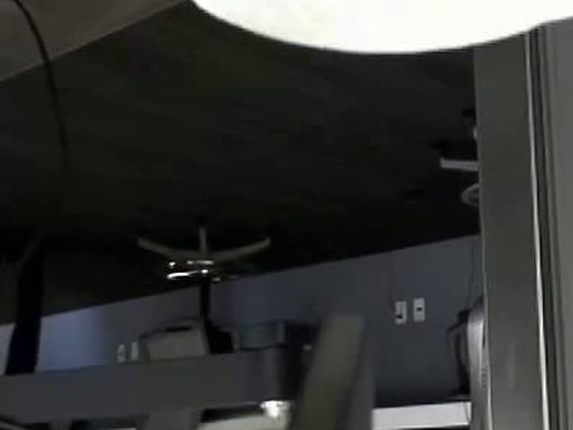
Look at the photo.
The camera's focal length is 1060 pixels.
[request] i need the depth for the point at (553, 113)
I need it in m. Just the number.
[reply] 0.748
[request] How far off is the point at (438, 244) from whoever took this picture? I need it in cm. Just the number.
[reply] 505.4
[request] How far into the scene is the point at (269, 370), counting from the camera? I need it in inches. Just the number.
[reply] 20.5
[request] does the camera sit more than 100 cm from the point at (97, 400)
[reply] no
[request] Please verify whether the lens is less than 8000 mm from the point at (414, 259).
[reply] yes
